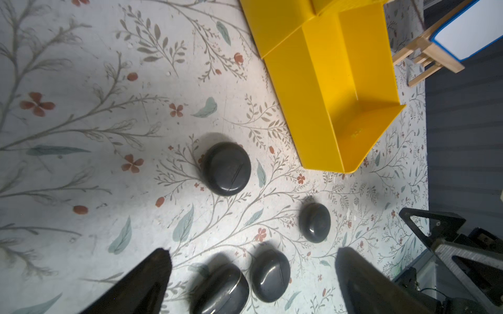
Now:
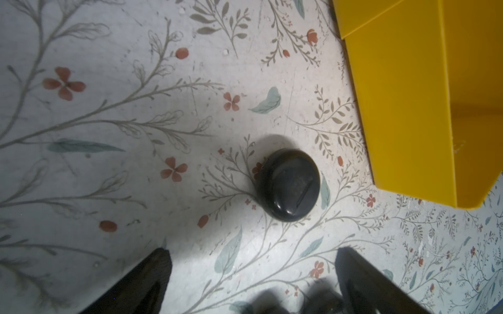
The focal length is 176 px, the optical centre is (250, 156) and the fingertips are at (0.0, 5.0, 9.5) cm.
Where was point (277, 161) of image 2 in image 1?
[214, 151]
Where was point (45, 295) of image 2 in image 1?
[30, 266]
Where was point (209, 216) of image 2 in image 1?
[165, 198]
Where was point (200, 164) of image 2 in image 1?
[153, 159]
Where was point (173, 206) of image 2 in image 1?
[133, 191]
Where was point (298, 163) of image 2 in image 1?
[230, 151]
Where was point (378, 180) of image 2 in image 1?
[303, 162]
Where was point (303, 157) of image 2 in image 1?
[235, 147]
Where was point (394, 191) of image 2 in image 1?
[317, 169]
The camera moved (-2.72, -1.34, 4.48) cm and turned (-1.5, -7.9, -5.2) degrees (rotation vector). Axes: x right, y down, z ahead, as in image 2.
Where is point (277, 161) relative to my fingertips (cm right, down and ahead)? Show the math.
In image 1: (214, 151)
Lens distortion: small
With the camera's turn undone = (214, 151) rotated by (1.5, 7.9, 5.2) degrees = (239, 144)
Disparity in x = 239 - 277 = -38 px
Pixels from centre = 239 - 250 = -11 px
Depth = (focal length * move right - pixels from centre * move ahead) / disparity = (176 * (-2.72) - (-11) * 4.48) / (-38) = (-478.72 - (-49.28)) / (-38) = -429.44 / (-38) = 11.3 cm
Right of the camera = (x - centre x) * depth / focal length = (277 - 250) * 11.3 / 176 = 1.7 cm
Down from the camera = (y - centre y) * depth / focal length = (161 - 156) * 11.3 / 176 = 0.3 cm
Offset = (right, down, depth) - fingertips = (1.7, 0.3, 11.3) - (0.0, 5.0, 9.5) = (1.7, -4.7, 1.8) cm
If I closed now, would that point be between the fingertips? no
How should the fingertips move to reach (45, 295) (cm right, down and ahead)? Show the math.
In image 1: (30, 266)
Lens distortion: small
With the camera's turn undone = (30, 266) rotated by (1.5, 7.9, 5.2) degrees = (79, 229)
Disparity in y = 229 - 295 = -66 px
Pixels from centre = 229 - 156 = 73 px
Depth = (focal length * move down - pixels from centre * move ahead) / disparity = (176 * (-1.34) - 73 * 4.48) / (-66) = (-235.84 - 327.04) / (-66) = -562.88 / (-66) = 8.5 cm
Right of the camera ≈ -10.0 cm
Down from the camera ≈ 6.3 cm
Offset = (right, down, depth) - fingertips = (-10.0, 6.3, 8.5) - (0.0, 5.0, 9.5) = (-10.0, 1.3, -1.0) cm
If I closed now, would that point be between the fingertips? no
